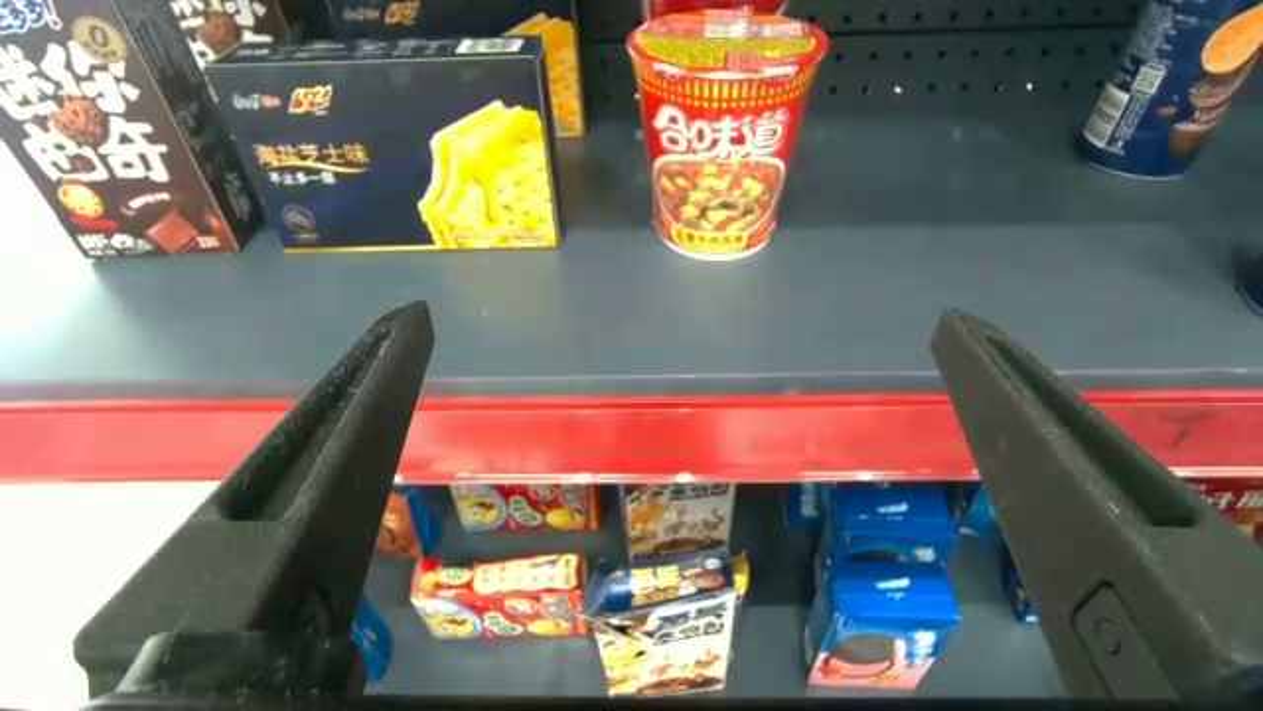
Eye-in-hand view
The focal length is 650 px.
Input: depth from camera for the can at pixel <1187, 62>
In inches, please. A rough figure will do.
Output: Approximately 14 in.
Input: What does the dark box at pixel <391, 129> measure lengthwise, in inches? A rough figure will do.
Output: About 6 in.
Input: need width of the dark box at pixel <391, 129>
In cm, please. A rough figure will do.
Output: 10 cm, roughly.
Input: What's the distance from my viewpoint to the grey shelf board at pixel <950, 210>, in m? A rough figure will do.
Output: 0.38 m.
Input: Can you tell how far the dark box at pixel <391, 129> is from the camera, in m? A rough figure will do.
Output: Around 0.32 m.
